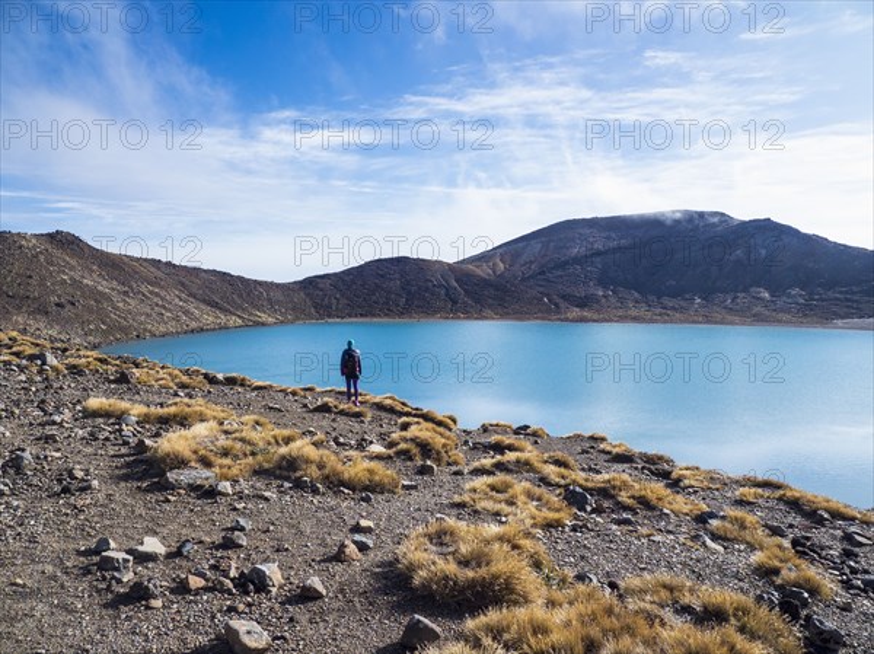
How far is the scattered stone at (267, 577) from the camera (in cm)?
551.2
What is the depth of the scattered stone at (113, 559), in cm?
546.5
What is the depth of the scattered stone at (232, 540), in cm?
644.1
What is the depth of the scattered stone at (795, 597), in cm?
676.2
